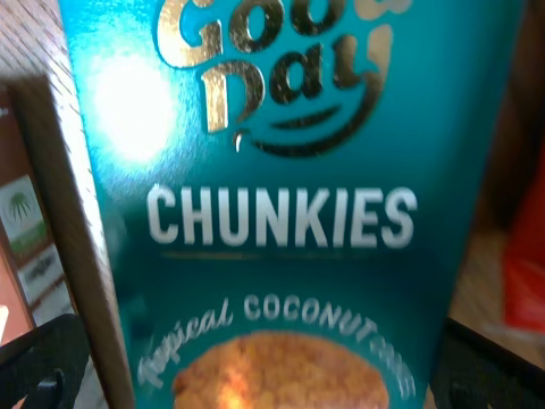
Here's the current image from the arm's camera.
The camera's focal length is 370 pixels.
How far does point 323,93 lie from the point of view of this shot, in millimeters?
67 mm
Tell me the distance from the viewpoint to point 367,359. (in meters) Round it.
0.09 m
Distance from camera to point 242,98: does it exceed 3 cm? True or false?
true
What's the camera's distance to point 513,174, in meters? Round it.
0.12 m
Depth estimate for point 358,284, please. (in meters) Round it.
0.08 m
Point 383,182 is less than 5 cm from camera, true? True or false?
false
